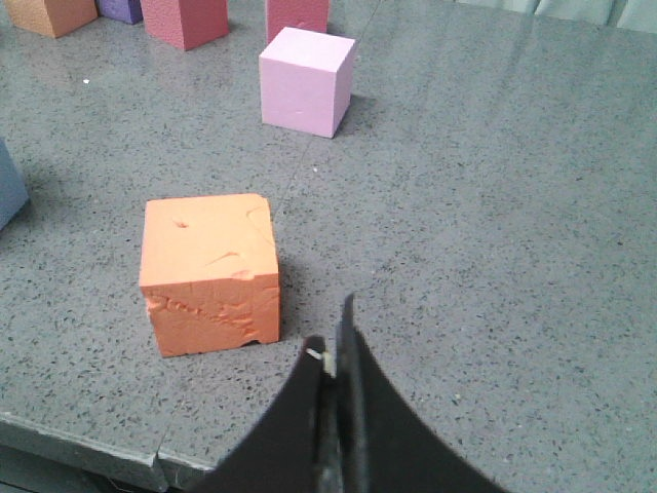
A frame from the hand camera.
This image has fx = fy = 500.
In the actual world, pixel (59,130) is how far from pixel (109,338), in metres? I get 0.214 metres.
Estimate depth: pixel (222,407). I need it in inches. Approximately 9.9 inches.
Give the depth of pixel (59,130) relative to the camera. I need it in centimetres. That's 40.8 centimetres.
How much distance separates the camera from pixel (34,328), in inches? Pixel (34,328) sits about 11.0 inches away.
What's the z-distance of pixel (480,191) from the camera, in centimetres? Roughly 38.8 centimetres from the viewpoint.
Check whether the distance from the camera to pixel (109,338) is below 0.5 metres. Yes
